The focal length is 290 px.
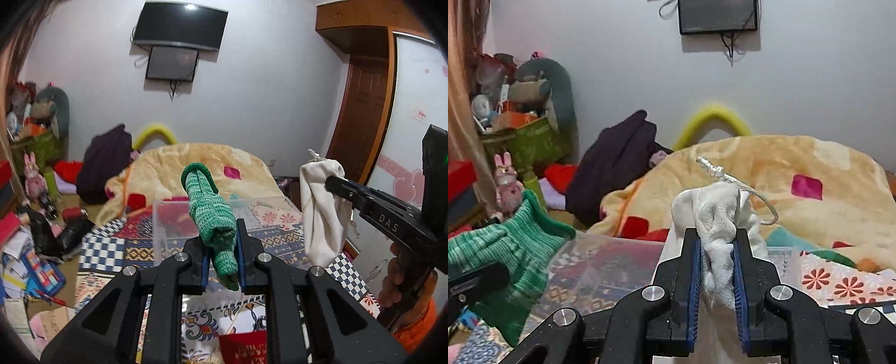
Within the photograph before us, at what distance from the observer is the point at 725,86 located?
144.9cm

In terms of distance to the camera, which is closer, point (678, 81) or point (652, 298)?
point (652, 298)

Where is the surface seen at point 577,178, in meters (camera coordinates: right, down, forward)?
(-0.315, -0.007, 0.919)

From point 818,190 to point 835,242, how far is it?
0.621 feet

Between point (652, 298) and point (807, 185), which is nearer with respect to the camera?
point (652, 298)

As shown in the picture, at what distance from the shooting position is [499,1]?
155.4 cm

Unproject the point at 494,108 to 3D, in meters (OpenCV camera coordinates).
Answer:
(-1.191, -0.461, 1.594)

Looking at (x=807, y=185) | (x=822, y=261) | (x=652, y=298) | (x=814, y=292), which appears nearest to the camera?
(x=652, y=298)

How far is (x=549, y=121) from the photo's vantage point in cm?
162.6

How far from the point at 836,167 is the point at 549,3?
6.135 feet

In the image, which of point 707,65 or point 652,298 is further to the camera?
point 707,65

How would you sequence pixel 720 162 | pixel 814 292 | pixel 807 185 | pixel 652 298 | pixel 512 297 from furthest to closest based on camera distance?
1. pixel 720 162
2. pixel 807 185
3. pixel 814 292
4. pixel 512 297
5. pixel 652 298

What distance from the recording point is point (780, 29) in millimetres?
1222

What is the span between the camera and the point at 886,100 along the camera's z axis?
46.72 inches

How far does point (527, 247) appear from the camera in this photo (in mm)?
179

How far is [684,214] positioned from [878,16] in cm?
159.9

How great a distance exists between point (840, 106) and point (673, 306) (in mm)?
1572

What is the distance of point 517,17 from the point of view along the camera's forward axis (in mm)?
1583

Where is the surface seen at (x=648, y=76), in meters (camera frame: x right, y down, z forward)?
(-0.144, -0.592, 1.544)

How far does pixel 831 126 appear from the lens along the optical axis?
4.472ft

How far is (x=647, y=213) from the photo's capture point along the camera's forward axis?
2.331 ft

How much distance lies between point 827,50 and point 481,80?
2184 millimetres

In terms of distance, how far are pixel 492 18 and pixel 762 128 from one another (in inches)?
84.92
